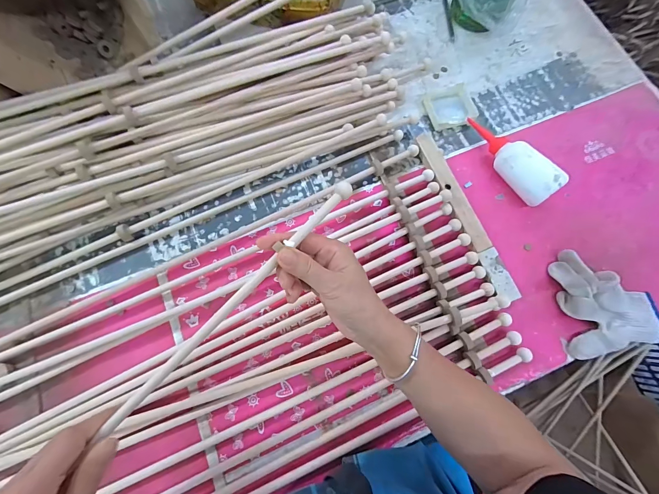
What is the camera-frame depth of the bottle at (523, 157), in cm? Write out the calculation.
Opposite edges: (469, 117), (549, 197)
Actual size across the line of sight ≈ 18.0 cm
Apparent size = √((549 - 469)² + (197 - 117)²) = 113 px
Focal length ≈ 300 px
Depth = focal length × actual size / apparent size = 300 × 18.0 / 113 = 47.8 cm
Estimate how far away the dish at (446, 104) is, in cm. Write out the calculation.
Opposite edges: (427, 114), (472, 101)
Actual size across the line of sight ≈ 8.4 cm
Apparent size = √((472 - 427)² + (114 - 101)²) = 47 px
Depth = focal length × actual size / apparent size = 300 × 8.4 / 47 = 53.6 cm
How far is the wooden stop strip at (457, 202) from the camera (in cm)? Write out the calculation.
Opposite edges: (419, 134), (483, 250)
Actual size across the line of sight ≈ 21.1 cm
Apparent size = √((483 - 419)² + (250 - 134)²) = 132 px
Depth = focal length × actual size / apparent size = 300 × 21.1 / 132 = 48.0 cm
